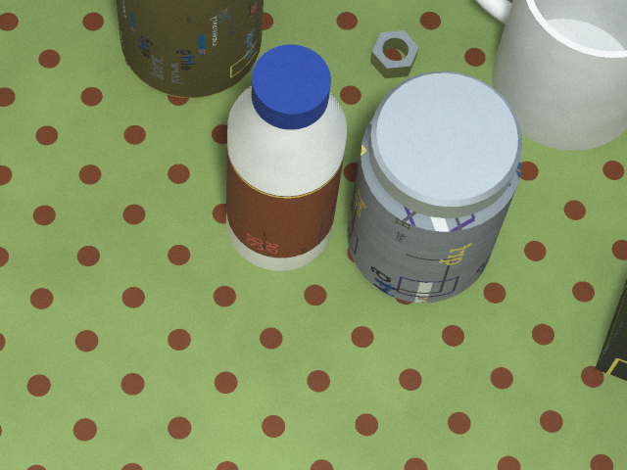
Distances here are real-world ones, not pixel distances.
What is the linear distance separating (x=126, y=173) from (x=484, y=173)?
0.185 metres

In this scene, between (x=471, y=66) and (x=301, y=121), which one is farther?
(x=471, y=66)

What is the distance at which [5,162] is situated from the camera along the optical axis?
766mm

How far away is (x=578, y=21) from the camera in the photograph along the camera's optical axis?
80.7cm

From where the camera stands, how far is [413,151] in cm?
66.3

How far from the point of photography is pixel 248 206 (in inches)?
27.57

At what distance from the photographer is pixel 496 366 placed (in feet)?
2.426

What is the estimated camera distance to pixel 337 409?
0.728m

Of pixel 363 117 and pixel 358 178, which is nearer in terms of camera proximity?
pixel 358 178

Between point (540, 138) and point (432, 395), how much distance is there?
0.134m

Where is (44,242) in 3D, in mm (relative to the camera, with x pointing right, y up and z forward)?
(-120, -3, 752)

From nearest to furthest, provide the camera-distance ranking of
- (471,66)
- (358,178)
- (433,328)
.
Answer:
(358,178), (433,328), (471,66)

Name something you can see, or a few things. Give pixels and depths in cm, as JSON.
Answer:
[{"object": "bottle", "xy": [284, 161], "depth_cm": 66.0}, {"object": "nut", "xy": [397, 43], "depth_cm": 79.6}]

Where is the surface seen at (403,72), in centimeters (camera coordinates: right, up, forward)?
(4.2, 7.6, 79.1)

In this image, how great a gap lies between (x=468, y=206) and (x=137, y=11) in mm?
173

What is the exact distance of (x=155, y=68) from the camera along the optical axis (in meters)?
0.761

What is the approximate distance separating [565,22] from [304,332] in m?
0.202

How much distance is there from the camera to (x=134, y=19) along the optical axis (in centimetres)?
73.3
